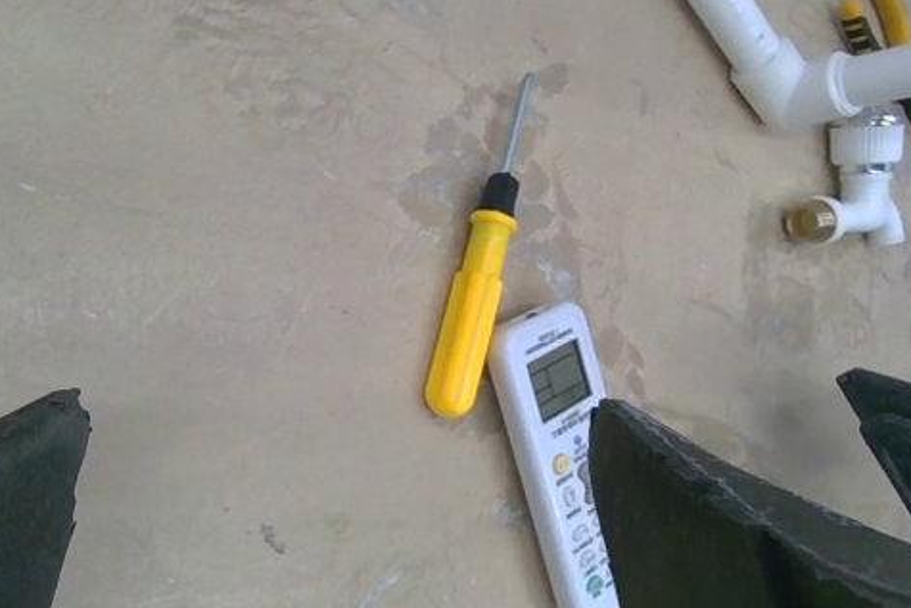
forward reach from the jaw tips to the screwdriver at (474,290): 0.128 meters
forward reach from the jaw tips to the remote control at (541,351): 0.115 meters
the screwdriver at (474,290) left/right from fingers: 0.044 meters to the right
the remote control at (541,351) horizontal side vs hand: Right
